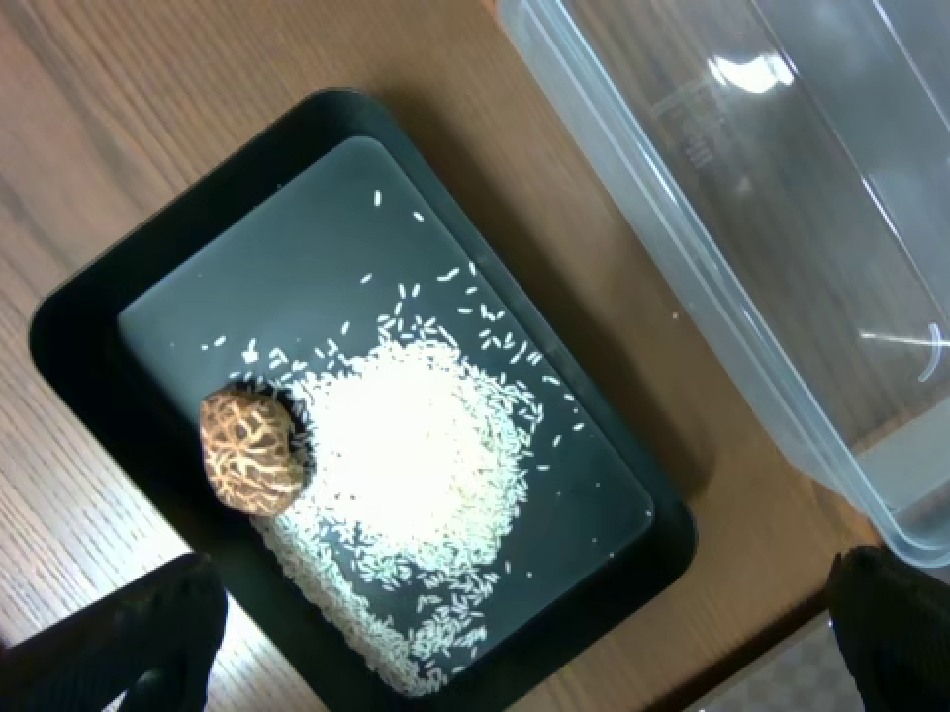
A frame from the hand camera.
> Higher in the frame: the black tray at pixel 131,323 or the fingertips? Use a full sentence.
The black tray at pixel 131,323 is higher in the frame.
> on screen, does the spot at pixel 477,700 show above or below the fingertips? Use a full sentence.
The spot at pixel 477,700 appears below the fingertips in the frame.
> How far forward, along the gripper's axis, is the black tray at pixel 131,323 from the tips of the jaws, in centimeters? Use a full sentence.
Only counting the approach direction, the black tray at pixel 131,323 is forward of the fingertip plane by 21.7 centimeters.
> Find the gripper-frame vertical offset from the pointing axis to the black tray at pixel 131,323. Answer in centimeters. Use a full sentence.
The TCP, moving up or down in gripper coordinates to center on the black tray at pixel 131,323, needs to go 5.0 centimeters down.
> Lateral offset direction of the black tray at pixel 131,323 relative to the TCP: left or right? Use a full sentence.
To reach the black tray at pixel 131,323, the hand has to go left.
